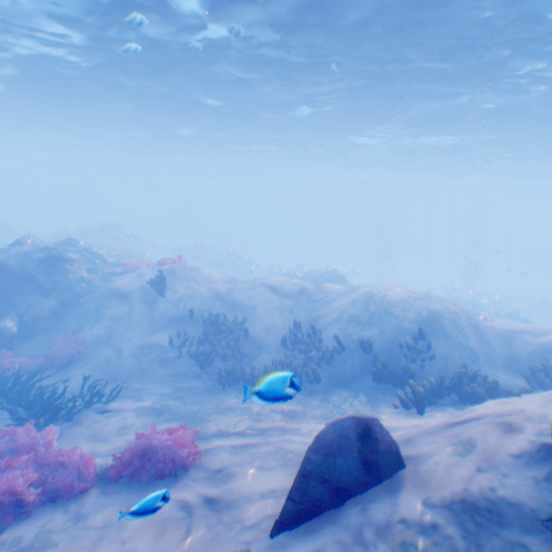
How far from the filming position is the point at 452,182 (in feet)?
189

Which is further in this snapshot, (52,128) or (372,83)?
(52,128)

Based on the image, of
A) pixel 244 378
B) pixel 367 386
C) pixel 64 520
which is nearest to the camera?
pixel 64 520

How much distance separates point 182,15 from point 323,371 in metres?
13.5

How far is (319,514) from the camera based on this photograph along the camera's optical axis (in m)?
5.44

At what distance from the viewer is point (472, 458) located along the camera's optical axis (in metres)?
5.63

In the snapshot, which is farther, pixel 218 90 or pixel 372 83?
pixel 218 90

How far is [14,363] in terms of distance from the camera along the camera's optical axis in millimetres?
13678

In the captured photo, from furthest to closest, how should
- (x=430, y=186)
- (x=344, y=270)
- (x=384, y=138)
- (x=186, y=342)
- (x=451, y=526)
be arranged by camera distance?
1. (x=430, y=186)
2. (x=344, y=270)
3. (x=384, y=138)
4. (x=186, y=342)
5. (x=451, y=526)

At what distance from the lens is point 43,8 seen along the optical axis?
594 inches

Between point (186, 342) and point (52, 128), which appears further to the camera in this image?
point (52, 128)

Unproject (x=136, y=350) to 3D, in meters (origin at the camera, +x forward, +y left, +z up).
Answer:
(14.79, 4.63, -2.36)

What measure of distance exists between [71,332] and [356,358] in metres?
10.2

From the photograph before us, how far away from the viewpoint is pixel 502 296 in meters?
38.1

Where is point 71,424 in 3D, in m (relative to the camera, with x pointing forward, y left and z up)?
(11.00, 4.93, -3.50)

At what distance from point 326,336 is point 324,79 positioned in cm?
1360

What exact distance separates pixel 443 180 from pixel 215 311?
51020 mm

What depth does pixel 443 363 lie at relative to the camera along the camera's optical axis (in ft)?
40.3

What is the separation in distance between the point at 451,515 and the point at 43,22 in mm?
20557

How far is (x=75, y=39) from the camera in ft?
58.3

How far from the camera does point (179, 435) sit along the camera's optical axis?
316 inches

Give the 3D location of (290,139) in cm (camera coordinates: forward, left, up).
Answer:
(3634, -127, 1216)

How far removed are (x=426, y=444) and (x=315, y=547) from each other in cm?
225
